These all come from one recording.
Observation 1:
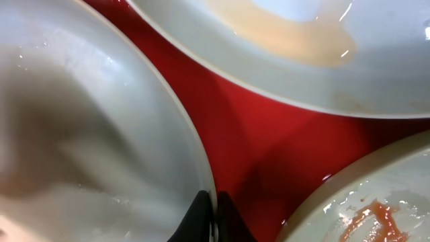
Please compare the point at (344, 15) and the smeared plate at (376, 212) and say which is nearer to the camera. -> The point at (344, 15)
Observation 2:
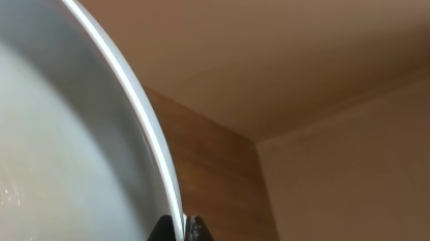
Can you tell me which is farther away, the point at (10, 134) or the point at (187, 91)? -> The point at (187, 91)
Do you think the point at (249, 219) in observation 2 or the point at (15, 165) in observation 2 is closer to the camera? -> The point at (15, 165) in observation 2
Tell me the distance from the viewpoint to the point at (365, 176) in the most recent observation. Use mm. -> Approx. 800 mm
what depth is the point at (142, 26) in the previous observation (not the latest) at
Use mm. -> Approx. 78 mm
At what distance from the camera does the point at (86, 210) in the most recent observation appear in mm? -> Approx. 105 mm
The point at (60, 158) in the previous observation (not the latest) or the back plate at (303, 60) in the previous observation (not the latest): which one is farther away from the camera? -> The point at (60, 158) in the previous observation (not the latest)
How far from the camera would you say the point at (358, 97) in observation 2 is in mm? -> Approx. 831 mm
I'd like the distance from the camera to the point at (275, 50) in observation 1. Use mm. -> Approx. 78 mm
